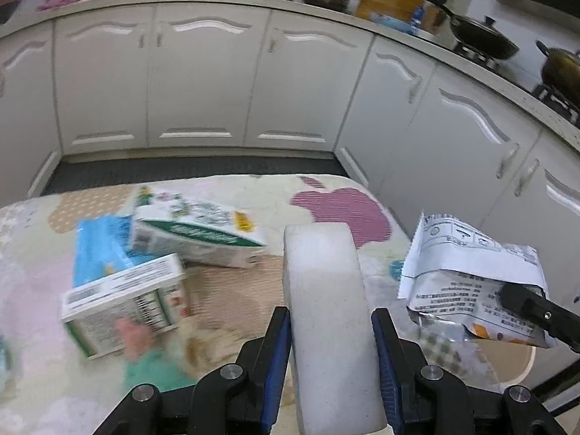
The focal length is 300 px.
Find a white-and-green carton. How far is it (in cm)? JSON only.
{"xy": [206, 232], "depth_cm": 22.8}
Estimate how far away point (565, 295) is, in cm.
51.3
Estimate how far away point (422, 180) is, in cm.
94.3
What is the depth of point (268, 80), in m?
1.10
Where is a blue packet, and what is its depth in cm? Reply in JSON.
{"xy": [104, 251], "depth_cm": 19.1}
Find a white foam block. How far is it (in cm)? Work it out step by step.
Location: (333, 339)
Edges: (292, 334), (371, 324)
Apparent size = sqrt((371 - 292)^2 + (334 - 324)^2) = 80 px
True size: about 3.0 cm
Depth = focal length * true size / apparent size = 300 * 3.0 / 80 = 11.2 cm
